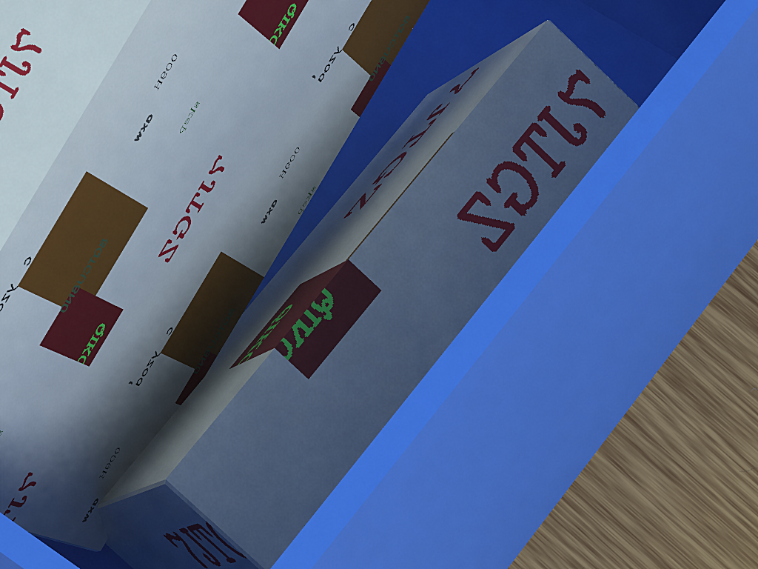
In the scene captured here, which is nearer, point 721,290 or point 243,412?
point 243,412

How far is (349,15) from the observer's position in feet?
2.47

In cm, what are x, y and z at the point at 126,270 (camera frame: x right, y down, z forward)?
(-6.4, -0.4, 71.4)

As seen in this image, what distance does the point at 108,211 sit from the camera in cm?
68.9

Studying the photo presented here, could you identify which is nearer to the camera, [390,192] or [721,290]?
[390,192]

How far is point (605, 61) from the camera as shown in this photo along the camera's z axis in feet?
2.90

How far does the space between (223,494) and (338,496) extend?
9.2cm

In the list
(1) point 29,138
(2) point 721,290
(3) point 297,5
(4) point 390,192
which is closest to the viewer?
(1) point 29,138

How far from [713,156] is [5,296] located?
0.20 m

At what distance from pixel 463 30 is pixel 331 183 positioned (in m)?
0.07

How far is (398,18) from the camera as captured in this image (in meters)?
0.78

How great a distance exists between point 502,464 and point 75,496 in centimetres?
11.8

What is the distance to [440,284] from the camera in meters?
0.75

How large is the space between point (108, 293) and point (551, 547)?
17.0cm

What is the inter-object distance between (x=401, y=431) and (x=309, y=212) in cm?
22.7

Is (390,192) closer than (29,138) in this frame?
No

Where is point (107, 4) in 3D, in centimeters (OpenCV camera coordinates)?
(-6.3, -6.5, 65.7)

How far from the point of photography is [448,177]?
2.489 ft

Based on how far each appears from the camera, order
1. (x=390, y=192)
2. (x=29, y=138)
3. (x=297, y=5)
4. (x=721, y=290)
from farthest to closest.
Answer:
(x=721, y=290)
(x=390, y=192)
(x=297, y=5)
(x=29, y=138)

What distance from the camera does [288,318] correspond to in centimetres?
75.0

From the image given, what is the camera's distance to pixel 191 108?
0.70m

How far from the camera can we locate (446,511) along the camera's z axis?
2.316 ft

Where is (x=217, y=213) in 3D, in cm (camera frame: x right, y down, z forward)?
(-4.3, -1.9, 74.5)
